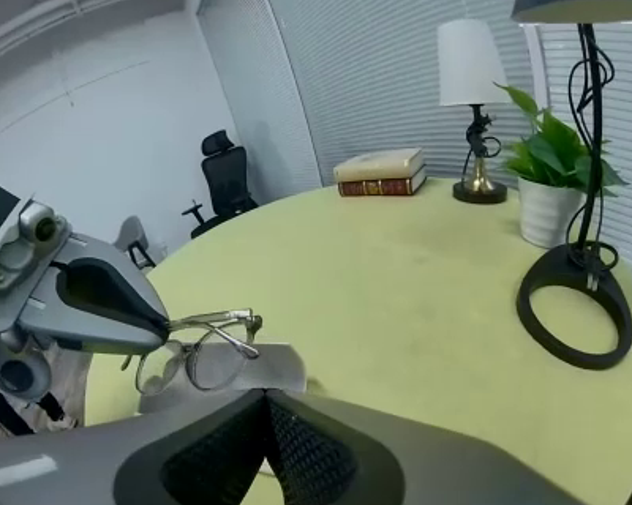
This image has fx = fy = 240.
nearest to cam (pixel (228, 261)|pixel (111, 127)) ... Pixel (228, 261)
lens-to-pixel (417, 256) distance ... 37.2cm
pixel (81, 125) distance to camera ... 141.7cm
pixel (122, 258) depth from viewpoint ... 15.7cm
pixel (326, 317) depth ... 29.1cm
